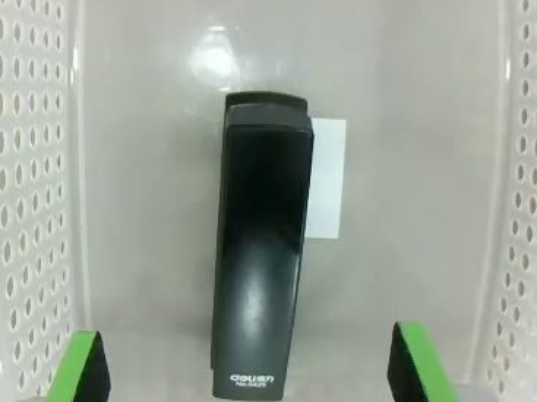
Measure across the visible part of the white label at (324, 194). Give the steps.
Real span ≈ 5.0 cm
Edge pixels: (322, 238), (330, 118)
Apparent span = √((330 − 322)² + (238 − 118)²) = 120 px
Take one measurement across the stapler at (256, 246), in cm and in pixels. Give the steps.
Real span ≈ 2.8 cm
Edge pixels: (217, 244), (301, 249)
Apparent span = √((301 − 217)² + (249 − 244)²) = 84 px
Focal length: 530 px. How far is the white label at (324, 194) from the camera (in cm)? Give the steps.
Depth = focal length × real span / apparent span = 530 × 5.0 / 120 = 22.1 cm
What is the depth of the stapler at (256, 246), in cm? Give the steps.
Depth = focal length × real span / apparent span = 530 × 2.8 / 84 = 17.7 cm
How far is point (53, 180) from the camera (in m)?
0.20
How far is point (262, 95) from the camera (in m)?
0.20
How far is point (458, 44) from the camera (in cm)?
20.9
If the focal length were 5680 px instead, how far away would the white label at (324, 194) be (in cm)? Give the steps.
Depth = focal length × real span / apparent span = 5680 × 5.0 / 120 = 236.7 cm
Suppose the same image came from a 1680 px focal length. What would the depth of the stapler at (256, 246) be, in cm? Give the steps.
Depth = focal length × real span / apparent span = 1680 × 2.8 / 84 = 56.0 cm
